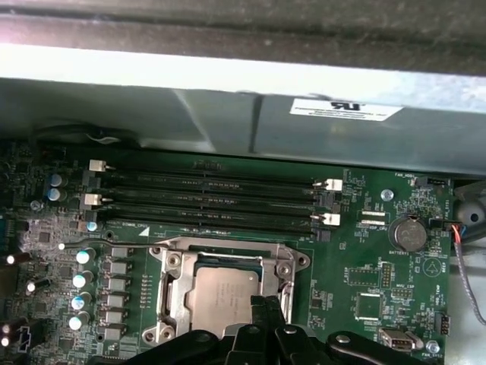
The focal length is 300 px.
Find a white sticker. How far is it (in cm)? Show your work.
Pixel: (302, 106)
Edge pixels: (293, 106), (393, 114)
Apparent span = √((393 − 293)² + (114 − 106)²) = 100 px
Physical span ≈ 3.0 cm
Distance from the camera = focal length × physical span / apparent span = 300 × 3.0 / 100 = 9.0 cm
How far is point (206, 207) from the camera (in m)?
0.193
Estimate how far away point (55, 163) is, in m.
0.197
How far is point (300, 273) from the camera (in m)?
0.193
